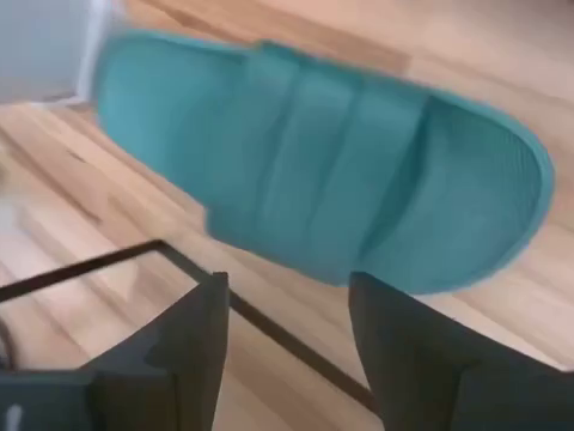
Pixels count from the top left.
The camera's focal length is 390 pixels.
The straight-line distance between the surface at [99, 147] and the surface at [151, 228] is 8.3cm.
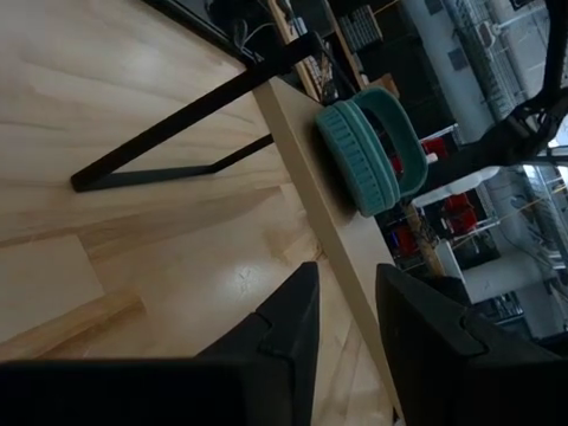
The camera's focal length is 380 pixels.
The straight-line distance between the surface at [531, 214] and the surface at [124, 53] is 447.3cm.
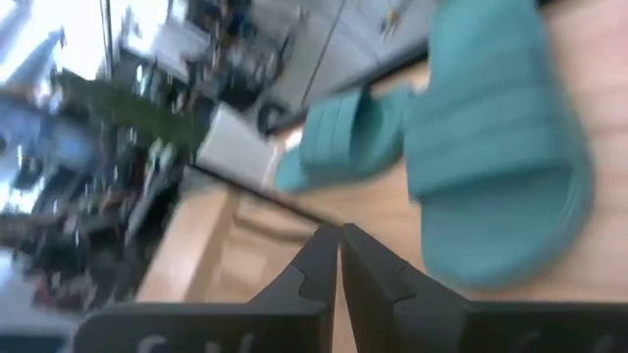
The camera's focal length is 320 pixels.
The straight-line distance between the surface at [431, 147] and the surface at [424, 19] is 240.1cm.
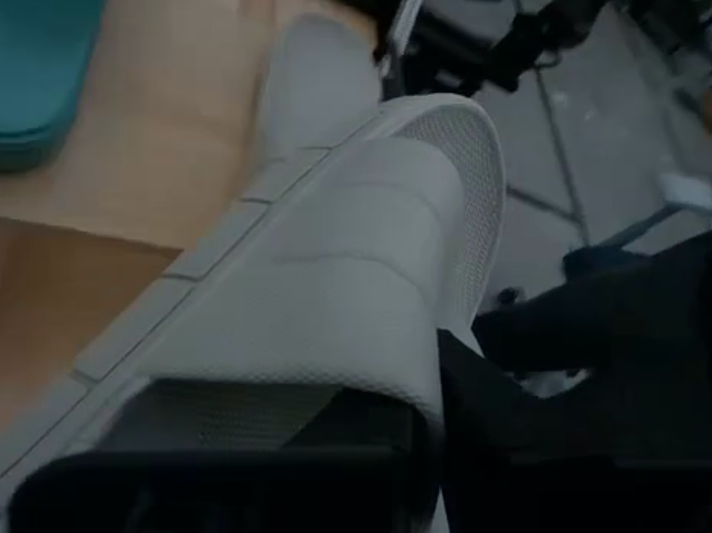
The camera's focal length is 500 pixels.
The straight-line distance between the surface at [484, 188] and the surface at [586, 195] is 238.6cm.
